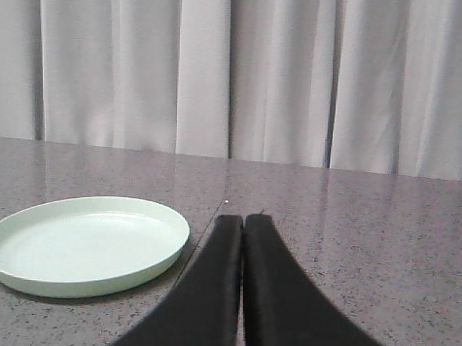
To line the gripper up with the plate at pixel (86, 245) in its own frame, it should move 15.1 centimeters to the left and 20.3 centimeters down.
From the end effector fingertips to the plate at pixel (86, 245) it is 39.0 centimeters.
